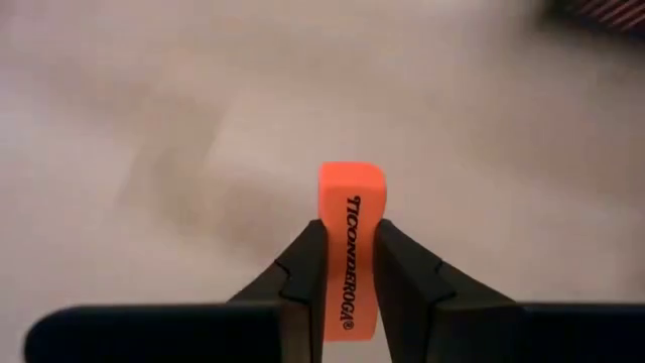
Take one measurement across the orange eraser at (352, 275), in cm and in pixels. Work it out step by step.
Physical span ~ 5.8 cm
Edges: (352, 162), (352, 340)
Span in pixels = 340 - 162 = 178 px
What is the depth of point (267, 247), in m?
0.19
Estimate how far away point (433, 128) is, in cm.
20.1
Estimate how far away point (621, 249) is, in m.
0.18
